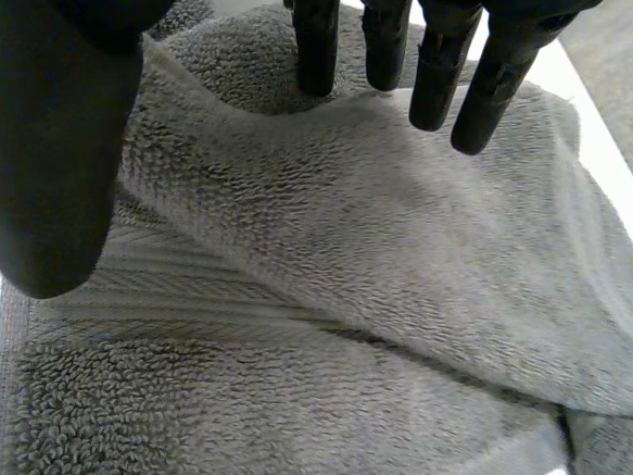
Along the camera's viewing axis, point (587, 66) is 74 centimeters out.
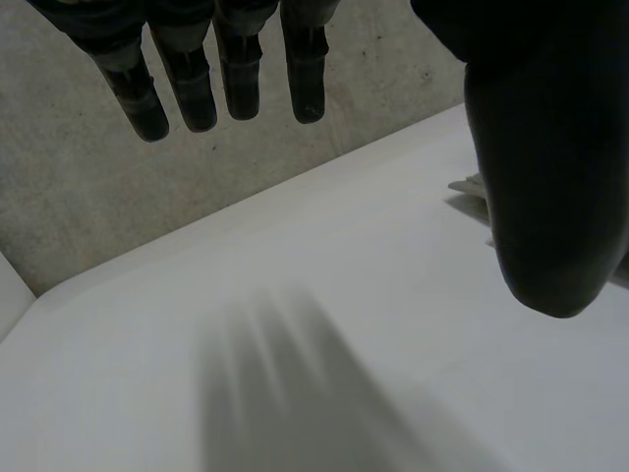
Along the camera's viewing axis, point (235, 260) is 44 centimeters out.
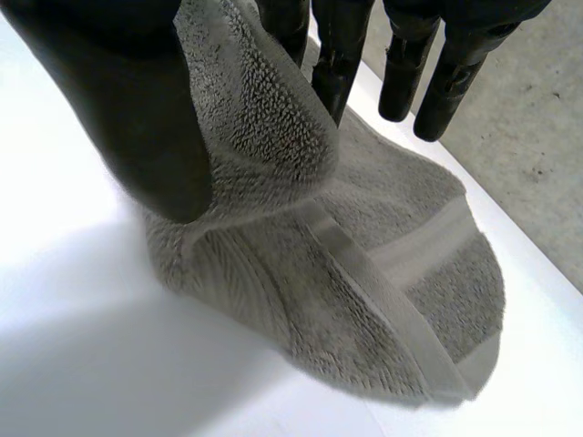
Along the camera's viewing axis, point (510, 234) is 53 centimeters out.
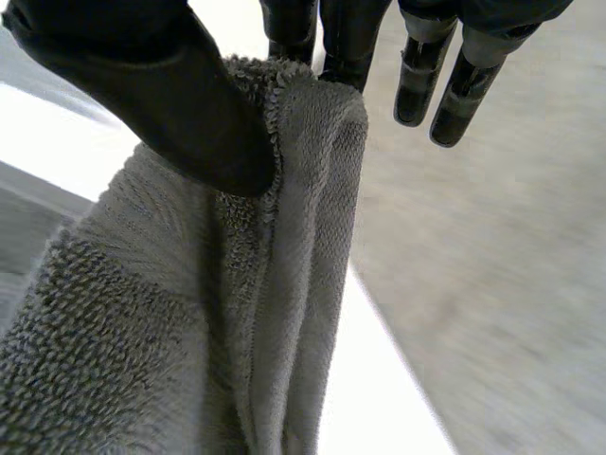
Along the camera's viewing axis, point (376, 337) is 58 centimeters out.
